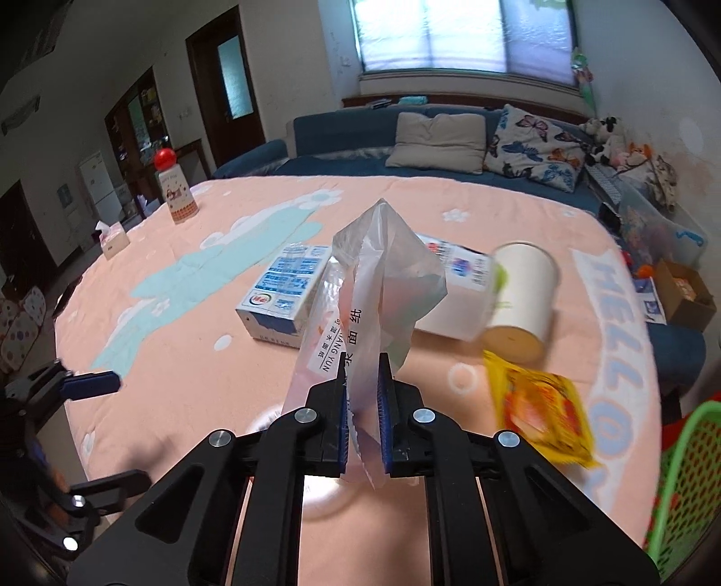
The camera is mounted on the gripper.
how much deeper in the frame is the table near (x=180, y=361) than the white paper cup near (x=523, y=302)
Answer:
Roughly 67 mm
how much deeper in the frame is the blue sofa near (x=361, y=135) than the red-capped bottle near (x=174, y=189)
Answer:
Roughly 1261 mm
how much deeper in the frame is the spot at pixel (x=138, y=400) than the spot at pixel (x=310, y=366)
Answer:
Roughly 60 mm
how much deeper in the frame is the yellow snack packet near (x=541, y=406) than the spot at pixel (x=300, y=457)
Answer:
Roughly 77 mm
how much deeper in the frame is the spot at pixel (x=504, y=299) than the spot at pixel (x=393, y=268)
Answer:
Roughly 91 mm
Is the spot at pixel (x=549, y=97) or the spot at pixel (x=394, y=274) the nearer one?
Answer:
The spot at pixel (x=394, y=274)
